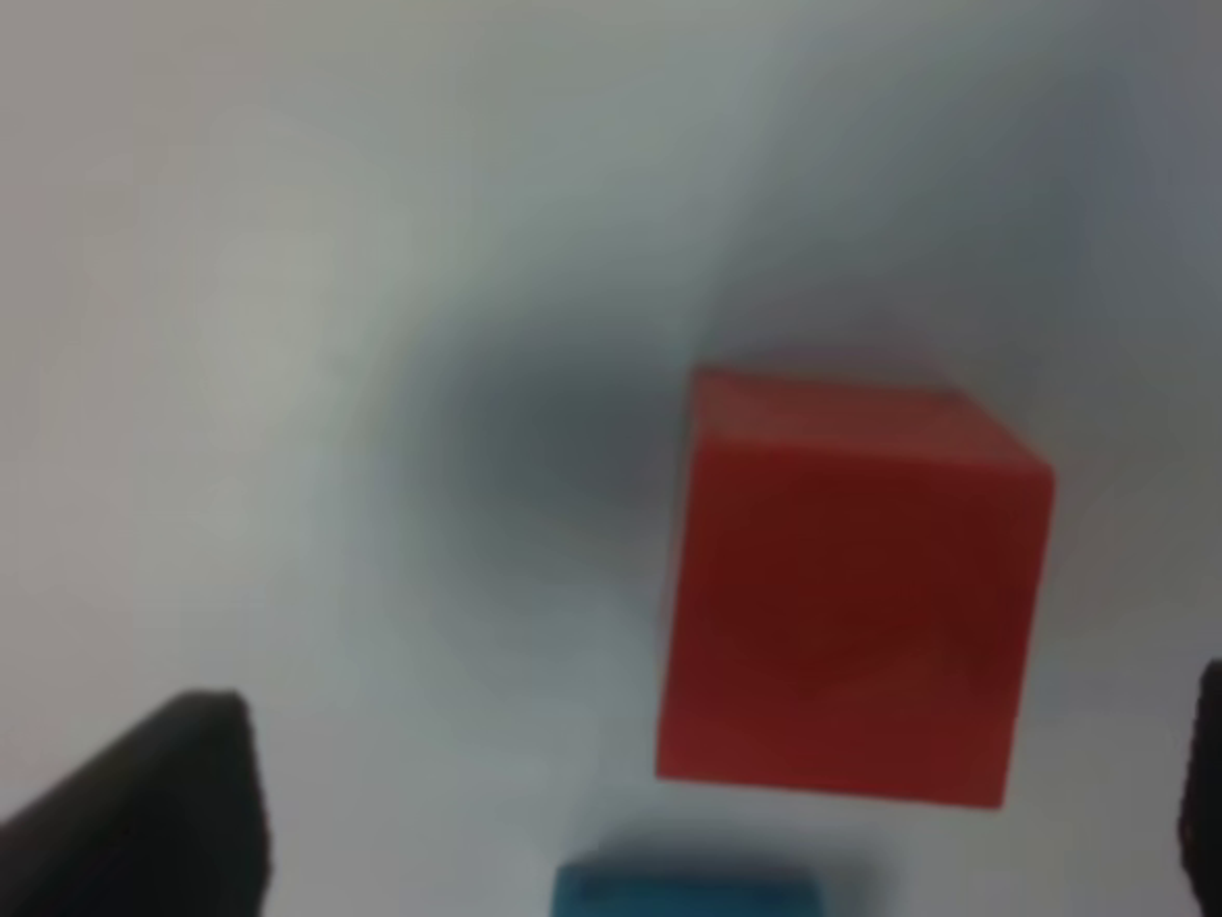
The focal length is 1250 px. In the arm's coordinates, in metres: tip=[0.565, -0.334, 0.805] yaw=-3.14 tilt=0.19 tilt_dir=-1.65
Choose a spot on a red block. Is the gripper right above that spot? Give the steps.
Red block: pixel (853, 585)
Where the gripper would land: (703, 702)
Offset right in the image ≈ 0.015 m
Offset up in the image ≈ 0.013 m
Image right, in the arm's axes = (cos(yaw), sin(yaw)) = (cos(-3.14), sin(-3.14)) = (-1.000, -0.002)
Image up, in the arm's axes = (-sin(yaw), cos(yaw)) = (0.002, -1.000)
Move = offset right × image right + offset up × image up = 0.015 × (-1.000, -0.002) + 0.013 × (0.002, -1.000) = (-0.015, -0.013) m
Target = tip + move = (0.565, -0.334) + (-0.015, -0.013) = (0.550, -0.347) m
Distance to move = √((-0.015)² + (-0.013)²) = 0.01985 m
Lined up (within 0.02 m)? 0.01985 < 0.02, so yes
